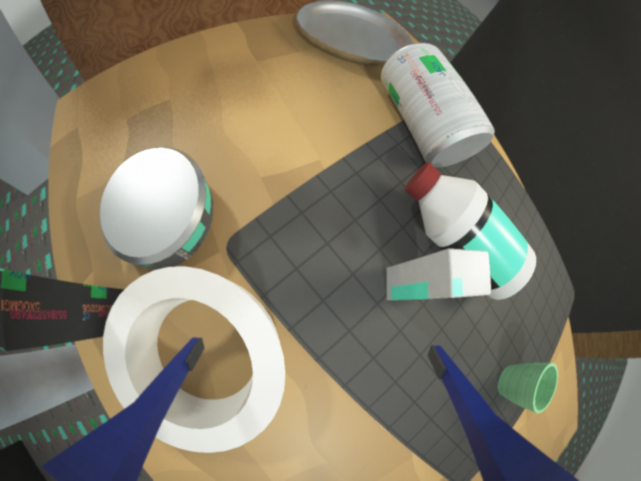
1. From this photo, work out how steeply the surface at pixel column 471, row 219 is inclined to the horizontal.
33 deg
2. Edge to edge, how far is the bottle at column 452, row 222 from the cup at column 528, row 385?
8.7 centimeters
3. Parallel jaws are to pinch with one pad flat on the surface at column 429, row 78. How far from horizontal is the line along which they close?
49 deg
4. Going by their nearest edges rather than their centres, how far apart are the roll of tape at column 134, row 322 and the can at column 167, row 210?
0.9 centimeters
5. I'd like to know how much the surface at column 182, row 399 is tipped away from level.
90 deg
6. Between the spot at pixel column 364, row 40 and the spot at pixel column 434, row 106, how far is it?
17.8 centimeters
